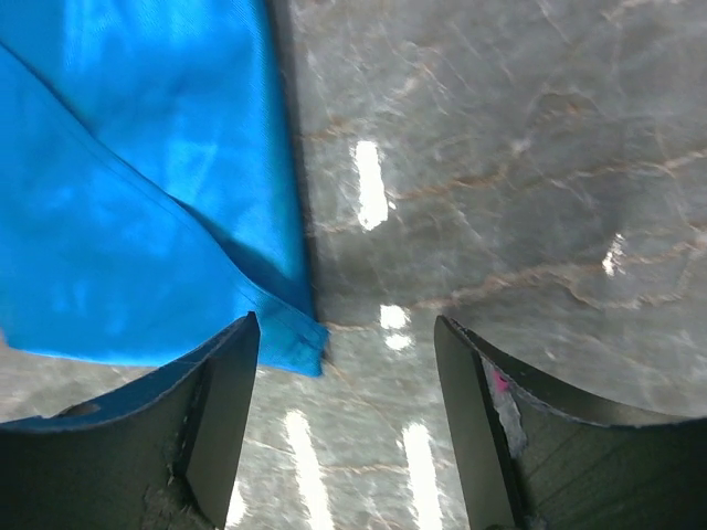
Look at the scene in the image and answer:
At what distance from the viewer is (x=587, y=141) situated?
0.386ft

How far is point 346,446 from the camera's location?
0.191m

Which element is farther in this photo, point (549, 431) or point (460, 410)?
point (460, 410)

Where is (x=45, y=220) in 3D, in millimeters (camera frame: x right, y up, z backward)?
(-148, 22, -207)

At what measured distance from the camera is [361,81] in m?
0.137

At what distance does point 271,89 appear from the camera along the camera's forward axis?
0.142 metres

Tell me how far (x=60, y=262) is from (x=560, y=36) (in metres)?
0.228

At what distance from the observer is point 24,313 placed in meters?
0.230

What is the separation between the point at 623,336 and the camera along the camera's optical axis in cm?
13.0

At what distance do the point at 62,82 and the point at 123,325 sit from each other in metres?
0.110

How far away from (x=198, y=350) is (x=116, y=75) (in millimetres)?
127

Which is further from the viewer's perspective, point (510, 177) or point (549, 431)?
point (510, 177)

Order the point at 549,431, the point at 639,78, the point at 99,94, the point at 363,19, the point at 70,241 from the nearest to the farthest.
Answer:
the point at 549,431 < the point at 639,78 < the point at 363,19 < the point at 99,94 < the point at 70,241

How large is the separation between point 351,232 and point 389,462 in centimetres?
10.1

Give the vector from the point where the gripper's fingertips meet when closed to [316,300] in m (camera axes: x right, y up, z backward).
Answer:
(-0.012, 0.007, -0.023)

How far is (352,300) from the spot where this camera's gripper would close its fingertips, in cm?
1.7

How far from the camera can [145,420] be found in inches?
2.67

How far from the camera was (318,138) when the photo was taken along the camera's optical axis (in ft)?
0.489

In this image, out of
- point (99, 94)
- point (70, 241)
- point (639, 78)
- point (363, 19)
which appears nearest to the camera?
point (639, 78)

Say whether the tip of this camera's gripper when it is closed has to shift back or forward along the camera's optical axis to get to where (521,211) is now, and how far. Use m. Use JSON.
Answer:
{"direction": "back", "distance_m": 0.019}

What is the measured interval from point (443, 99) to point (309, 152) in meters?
0.049

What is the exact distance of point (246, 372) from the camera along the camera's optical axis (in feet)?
0.431

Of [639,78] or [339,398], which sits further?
[339,398]

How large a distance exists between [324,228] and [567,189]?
8.1cm

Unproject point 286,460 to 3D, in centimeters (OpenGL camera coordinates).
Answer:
(-3.2, -9.5, -20.9)

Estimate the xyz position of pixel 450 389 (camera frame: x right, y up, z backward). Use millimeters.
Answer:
(29, -36, -126)

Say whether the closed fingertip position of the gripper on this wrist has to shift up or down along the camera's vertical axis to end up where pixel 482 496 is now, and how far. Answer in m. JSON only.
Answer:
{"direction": "down", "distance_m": 0.032}
